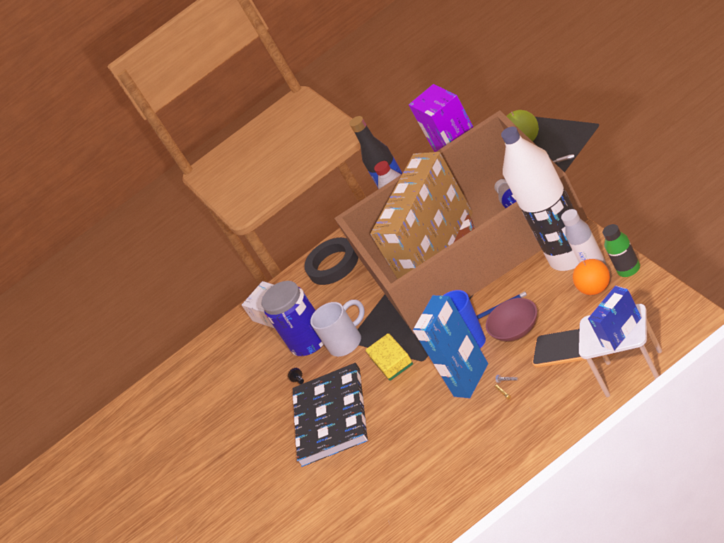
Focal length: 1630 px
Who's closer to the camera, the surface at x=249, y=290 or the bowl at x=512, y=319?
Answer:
the bowl at x=512, y=319
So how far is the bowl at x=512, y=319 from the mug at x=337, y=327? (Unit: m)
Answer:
about 0.34m
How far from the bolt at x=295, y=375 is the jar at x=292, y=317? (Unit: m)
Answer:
about 0.11m
